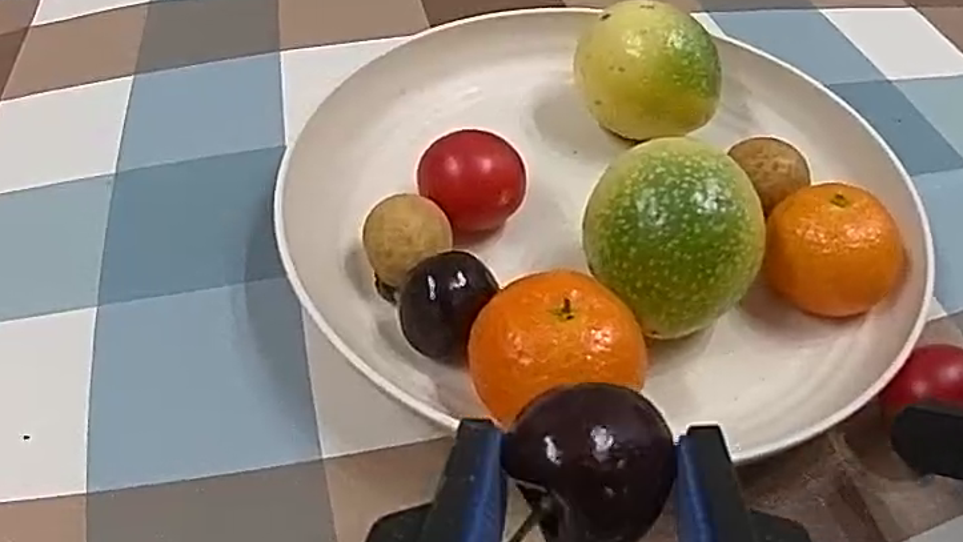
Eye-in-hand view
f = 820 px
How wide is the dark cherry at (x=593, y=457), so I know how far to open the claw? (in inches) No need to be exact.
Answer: About 1in.
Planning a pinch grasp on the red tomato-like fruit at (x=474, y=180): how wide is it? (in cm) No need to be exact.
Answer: About 3cm.
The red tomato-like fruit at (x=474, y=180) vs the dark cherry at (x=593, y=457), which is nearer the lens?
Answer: The dark cherry.
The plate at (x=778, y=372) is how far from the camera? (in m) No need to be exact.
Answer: About 0.23m.
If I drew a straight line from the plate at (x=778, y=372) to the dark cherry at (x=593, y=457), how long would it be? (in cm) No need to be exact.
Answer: About 12cm.
